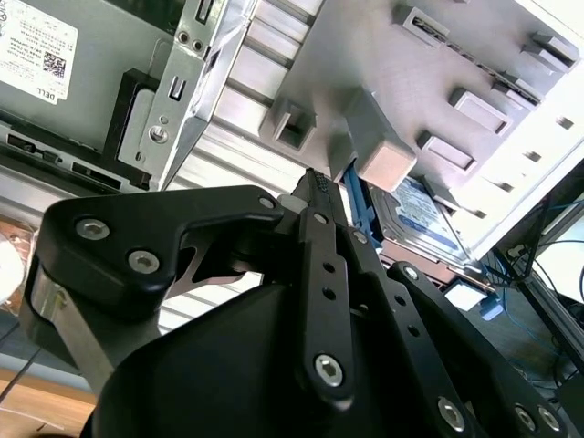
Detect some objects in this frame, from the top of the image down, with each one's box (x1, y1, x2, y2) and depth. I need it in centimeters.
1. silver metal computer case: [0, 0, 584, 259], 17.3 cm
2. blue plastic drive bracket: [343, 164, 382, 250], 26.2 cm
3. metal optical drive: [370, 177, 481, 283], 27.0 cm

